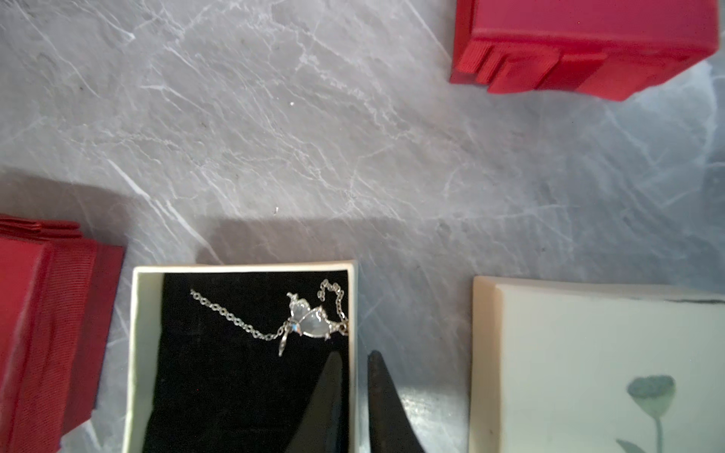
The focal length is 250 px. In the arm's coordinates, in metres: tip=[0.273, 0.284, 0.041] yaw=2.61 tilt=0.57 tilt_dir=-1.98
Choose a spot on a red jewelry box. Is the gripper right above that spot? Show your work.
Red jewelry box: pixel (605, 49)
Going straight down, the gripper lands at: (356, 365)
Error right in the picture ≈ 0.090 m
Error up in the picture ≈ 0.107 m
Picture right, in the arm's axes = (cos(yaw), sin(yaw)) = (cos(2.61), sin(2.61)) = (-0.862, 0.507)
Picture up, in the arm's axes = (-sin(yaw), cos(yaw)) = (-0.507, -0.862)
Move = error right × picture right + error up × picture up = 0.090 × (-0.862, 0.507) + 0.107 × (-0.507, -0.862) = (-0.132, -0.047) m
Goal = tip + move = (0.273, 0.284) + (-0.132, -0.047) = (0.141, 0.237) m
Distance to move = √((-0.132)² + (-0.047)²) = 0.140 m
Lined up (within 0.02 m)? 0.140 ≥ 0.02, so no
